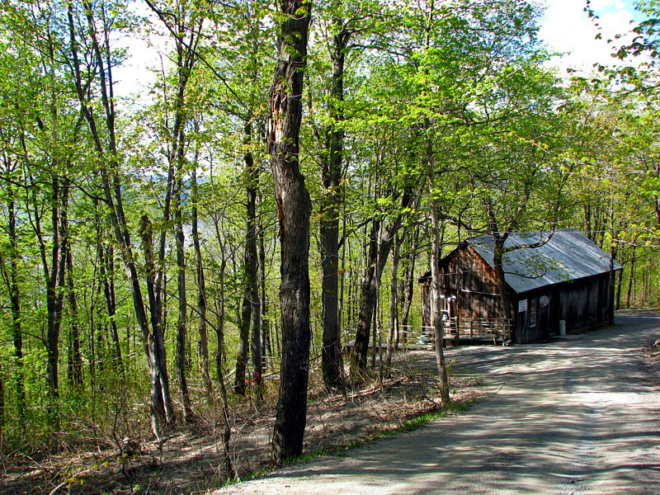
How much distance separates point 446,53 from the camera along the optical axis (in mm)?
11633

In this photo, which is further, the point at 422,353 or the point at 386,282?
the point at 386,282

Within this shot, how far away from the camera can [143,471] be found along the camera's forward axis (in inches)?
322

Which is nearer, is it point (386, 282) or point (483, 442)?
point (483, 442)

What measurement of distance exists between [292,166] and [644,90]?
6.68 m

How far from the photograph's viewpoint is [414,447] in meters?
7.49

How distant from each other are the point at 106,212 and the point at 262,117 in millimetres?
4284

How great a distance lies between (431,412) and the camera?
32.9ft

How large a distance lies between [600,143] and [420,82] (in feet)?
28.7

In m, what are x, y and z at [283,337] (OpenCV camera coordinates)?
(-0.71, 1.38, 7.13)

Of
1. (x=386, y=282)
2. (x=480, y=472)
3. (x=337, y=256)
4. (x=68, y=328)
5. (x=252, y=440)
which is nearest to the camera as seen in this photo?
(x=480, y=472)

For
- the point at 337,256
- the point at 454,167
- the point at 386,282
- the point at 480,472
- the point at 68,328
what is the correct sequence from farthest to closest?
1. the point at 386,282
2. the point at 68,328
3. the point at 454,167
4. the point at 337,256
5. the point at 480,472

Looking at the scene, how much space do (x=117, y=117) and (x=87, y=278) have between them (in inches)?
239

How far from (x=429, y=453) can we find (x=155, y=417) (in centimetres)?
617

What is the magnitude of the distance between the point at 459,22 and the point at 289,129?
730cm

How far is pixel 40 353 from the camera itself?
15727mm

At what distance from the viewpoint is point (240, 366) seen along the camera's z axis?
15.4 meters

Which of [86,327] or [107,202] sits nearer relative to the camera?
[107,202]

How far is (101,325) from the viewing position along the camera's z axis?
2112cm

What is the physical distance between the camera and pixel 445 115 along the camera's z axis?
31.7ft

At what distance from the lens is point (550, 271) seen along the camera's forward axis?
26344 mm

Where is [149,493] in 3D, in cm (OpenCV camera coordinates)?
(-258, 353, 668)

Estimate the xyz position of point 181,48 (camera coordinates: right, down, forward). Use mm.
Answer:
(-3793, -5075, 11867)
